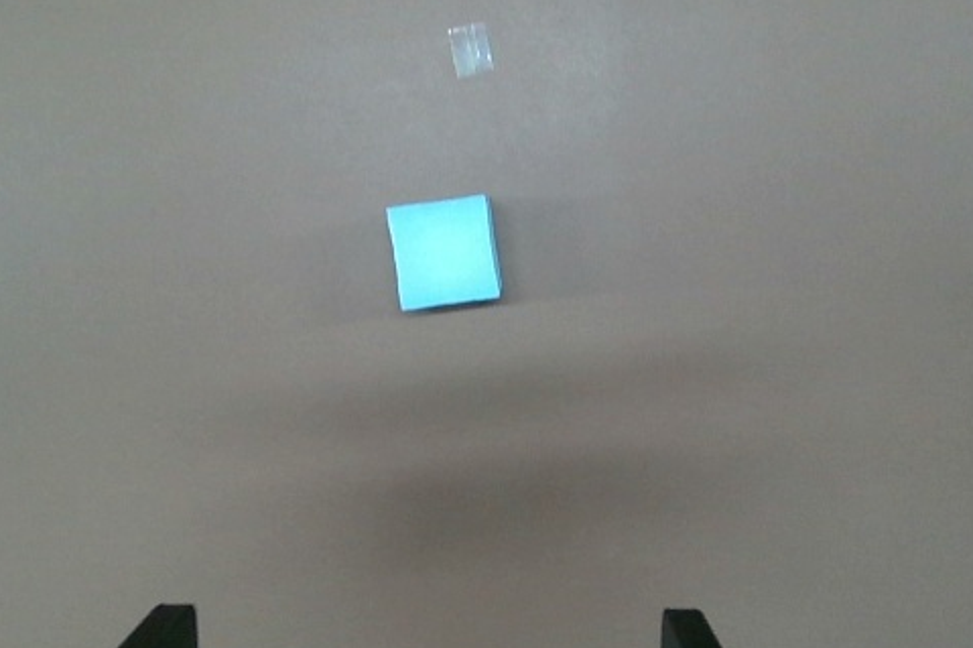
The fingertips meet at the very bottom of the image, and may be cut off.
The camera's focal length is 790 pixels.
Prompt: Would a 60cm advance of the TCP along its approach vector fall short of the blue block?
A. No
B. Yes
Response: A

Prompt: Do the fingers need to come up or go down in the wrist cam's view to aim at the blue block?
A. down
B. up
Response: B

